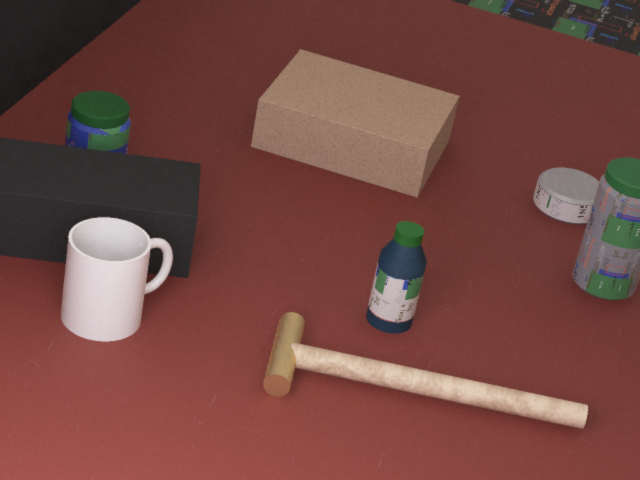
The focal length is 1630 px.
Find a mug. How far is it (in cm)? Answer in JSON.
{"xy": [108, 286], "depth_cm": 159.1}
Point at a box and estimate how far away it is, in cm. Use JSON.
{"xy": [355, 122], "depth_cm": 196.4}
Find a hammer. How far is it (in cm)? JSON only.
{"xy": [406, 379], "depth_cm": 162.3}
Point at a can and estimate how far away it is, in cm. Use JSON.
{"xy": [566, 195], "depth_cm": 196.7}
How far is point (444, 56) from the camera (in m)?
2.324
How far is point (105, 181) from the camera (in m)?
1.731
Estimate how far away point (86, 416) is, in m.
1.524
